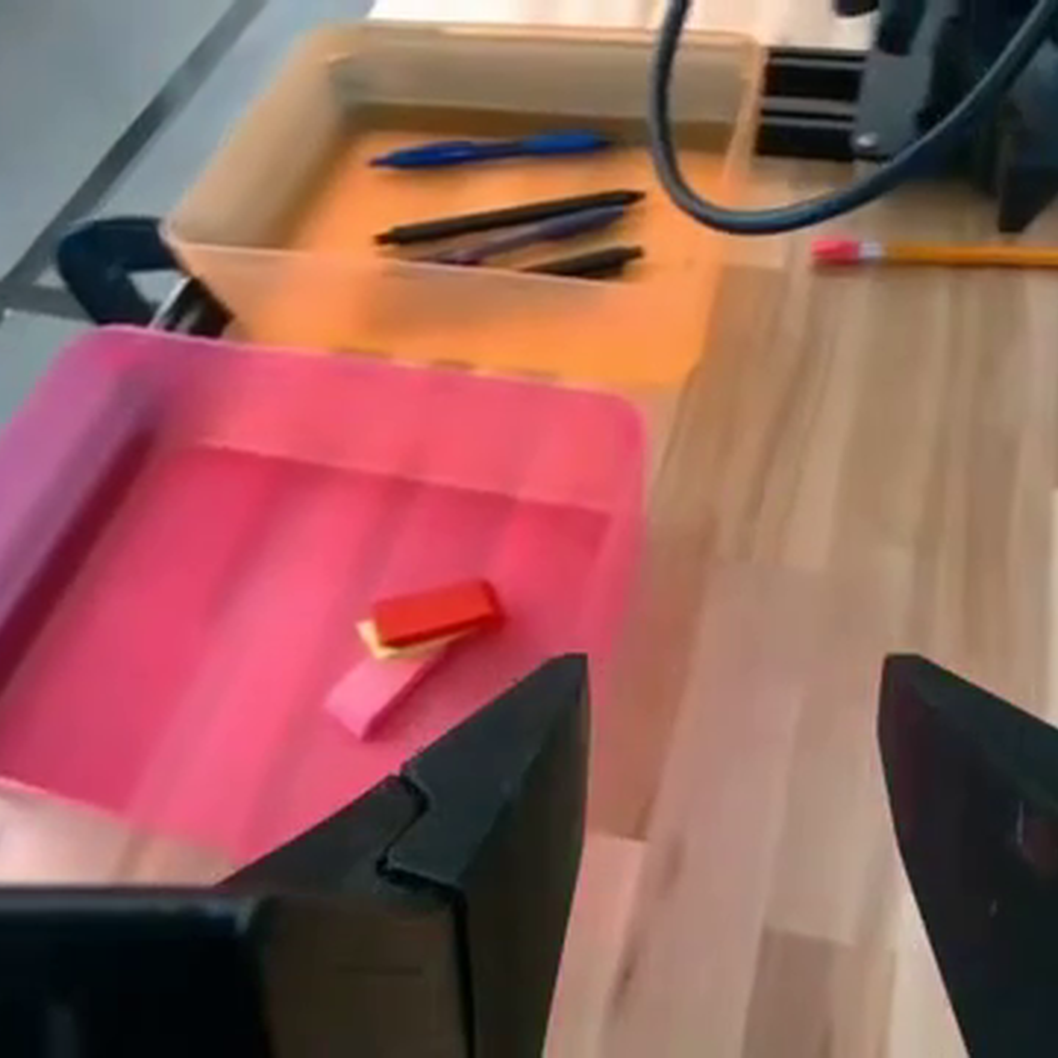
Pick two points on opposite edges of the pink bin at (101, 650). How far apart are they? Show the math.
Actual size ≈ 19.2 cm
Edge pixels: (192, 838), (258, 352)
Apparent size = √((258 - 192)² + (838 - 352)²) = 490 px
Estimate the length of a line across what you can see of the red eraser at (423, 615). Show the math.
Actual size ≈ 4.6 cm
Edge pixels: (376, 627), (496, 599)
Apparent size = √((496 - 376)² + (627 - 599)²) = 123 px
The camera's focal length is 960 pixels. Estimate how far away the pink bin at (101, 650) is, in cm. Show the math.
Depth = focal length · actual size / apparent size = 960 · 19.2 / 490 = 37.6 cm
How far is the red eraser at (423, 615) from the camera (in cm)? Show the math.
Depth = focal length · actual size / apparent size = 960 · 4.6 / 123 = 35.9 cm
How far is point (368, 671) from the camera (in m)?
0.368
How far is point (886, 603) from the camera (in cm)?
37.1
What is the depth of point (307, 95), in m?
0.523
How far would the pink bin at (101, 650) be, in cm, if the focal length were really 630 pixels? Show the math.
Depth = focal length · actual size / apparent size = 630 · 19.2 / 490 = 24.7 cm
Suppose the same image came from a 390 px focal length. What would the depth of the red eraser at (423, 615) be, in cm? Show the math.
Depth = focal length · actual size / apparent size = 390 · 4.6 / 123 = 14.6 cm
